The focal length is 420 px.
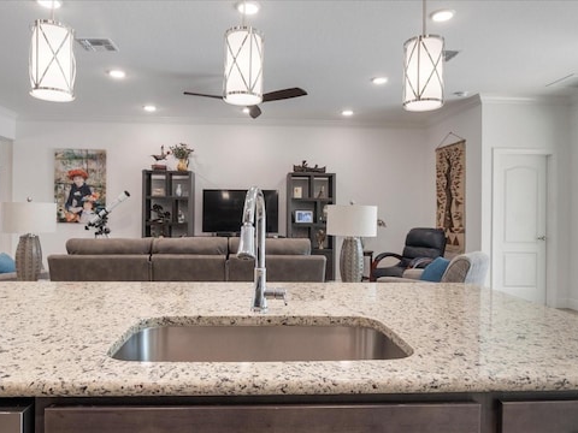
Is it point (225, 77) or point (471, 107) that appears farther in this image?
point (471, 107)

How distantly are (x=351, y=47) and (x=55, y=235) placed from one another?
17.0 feet

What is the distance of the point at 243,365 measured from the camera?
2.64 feet

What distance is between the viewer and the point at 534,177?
16.9ft

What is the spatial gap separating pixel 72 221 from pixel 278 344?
6.01m

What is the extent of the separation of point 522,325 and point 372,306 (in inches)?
16.6

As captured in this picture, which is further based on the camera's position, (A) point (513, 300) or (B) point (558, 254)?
(B) point (558, 254)

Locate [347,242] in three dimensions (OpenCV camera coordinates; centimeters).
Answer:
(40, 18, 292)

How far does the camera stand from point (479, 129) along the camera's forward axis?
16.7 ft

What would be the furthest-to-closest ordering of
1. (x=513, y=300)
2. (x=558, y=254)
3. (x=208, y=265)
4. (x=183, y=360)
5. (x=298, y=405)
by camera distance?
(x=558, y=254) → (x=208, y=265) → (x=513, y=300) → (x=183, y=360) → (x=298, y=405)

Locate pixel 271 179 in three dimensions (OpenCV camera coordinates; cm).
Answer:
(-27, -57, 645)

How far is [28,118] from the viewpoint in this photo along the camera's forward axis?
6.13 metres

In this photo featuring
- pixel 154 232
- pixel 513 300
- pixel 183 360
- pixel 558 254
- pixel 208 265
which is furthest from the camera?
pixel 154 232

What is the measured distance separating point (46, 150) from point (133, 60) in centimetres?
319

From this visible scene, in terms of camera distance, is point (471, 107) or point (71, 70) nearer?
point (71, 70)

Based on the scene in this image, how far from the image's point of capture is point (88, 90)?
4.90 m

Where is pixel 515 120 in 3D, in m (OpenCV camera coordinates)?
(2.72, -1.15, 5.09)

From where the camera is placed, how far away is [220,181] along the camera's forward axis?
251 inches

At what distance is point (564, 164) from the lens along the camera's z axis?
16.8 feet

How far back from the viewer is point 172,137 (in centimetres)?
630

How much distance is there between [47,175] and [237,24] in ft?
14.9

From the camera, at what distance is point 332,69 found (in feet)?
13.7

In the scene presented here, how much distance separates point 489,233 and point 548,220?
30.4 inches
